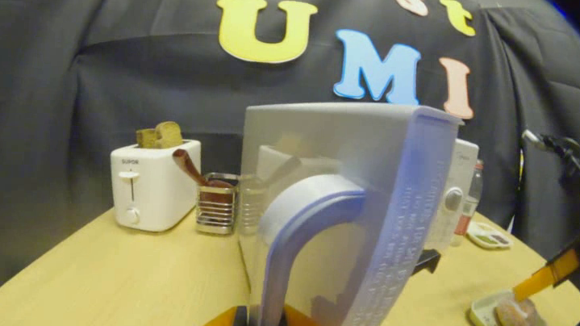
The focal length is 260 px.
> How far is pixel column 460, row 251 from where the picture was taken? Write numbers in words.
Fifty centimetres
> Less than 78 centimetres from the camera: is that where pixel column 234, row 261 is?
Yes
> Estimate how far from the lens pixel column 77, row 306 is. Write numbers in words.
Eighteen centimetres
> What's the range from the camera to pixel column 408, row 31? Write numbers in words.
Eighty-nine centimetres
> Give the 3D distance separating pixel column 77, row 306 and pixel column 460, row 251. Write numbers in words.
Seventy-five centimetres
> From where the camera stands, is pixel column 371, row 286 or pixel column 183, row 81 closer?
Pixel column 371, row 286
